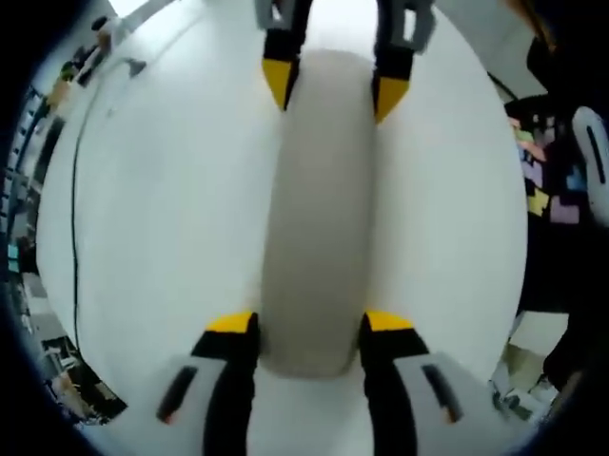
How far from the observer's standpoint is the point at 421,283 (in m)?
0.124

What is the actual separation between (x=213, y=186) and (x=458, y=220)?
0.632 ft

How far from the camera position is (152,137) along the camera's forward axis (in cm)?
13.9

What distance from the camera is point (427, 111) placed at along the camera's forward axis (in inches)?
5.63

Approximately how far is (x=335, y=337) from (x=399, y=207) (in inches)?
3.76

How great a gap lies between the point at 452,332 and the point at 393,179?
13.9cm

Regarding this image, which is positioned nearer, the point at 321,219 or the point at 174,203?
the point at 321,219

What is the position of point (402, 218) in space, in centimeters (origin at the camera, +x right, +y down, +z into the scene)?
(6.4, -0.4, 13.0)

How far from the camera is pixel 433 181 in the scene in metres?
0.134

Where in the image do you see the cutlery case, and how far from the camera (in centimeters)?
[319,208], 9.5 centimeters

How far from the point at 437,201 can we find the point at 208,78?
25.0cm

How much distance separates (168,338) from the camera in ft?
0.384

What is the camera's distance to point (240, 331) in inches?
3.19

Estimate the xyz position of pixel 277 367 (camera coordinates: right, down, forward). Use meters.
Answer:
(-0.018, 0.078, 0.088)

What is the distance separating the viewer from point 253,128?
0.452ft

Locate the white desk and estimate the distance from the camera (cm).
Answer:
[172, 208], 12.9 cm

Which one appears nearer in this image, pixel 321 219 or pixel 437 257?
pixel 321 219

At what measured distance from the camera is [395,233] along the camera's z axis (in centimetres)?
12.9
